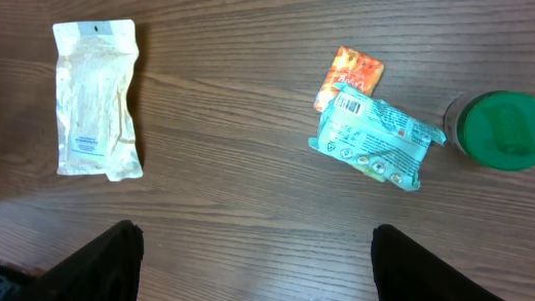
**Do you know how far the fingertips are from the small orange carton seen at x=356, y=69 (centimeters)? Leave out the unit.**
29.5

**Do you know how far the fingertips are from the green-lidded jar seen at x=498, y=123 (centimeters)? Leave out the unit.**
26.4

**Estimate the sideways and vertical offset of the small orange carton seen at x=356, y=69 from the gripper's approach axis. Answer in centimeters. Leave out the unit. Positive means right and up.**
9.8, -3.0

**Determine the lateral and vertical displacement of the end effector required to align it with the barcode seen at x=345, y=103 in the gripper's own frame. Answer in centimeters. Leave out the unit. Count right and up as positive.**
8.3, -5.9

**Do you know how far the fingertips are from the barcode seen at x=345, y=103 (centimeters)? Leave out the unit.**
27.1

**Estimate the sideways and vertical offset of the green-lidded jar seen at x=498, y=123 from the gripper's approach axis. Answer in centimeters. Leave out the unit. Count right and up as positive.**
19.2, -4.6

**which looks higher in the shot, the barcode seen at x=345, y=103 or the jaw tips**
the barcode seen at x=345, y=103

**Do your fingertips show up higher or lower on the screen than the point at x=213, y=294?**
higher

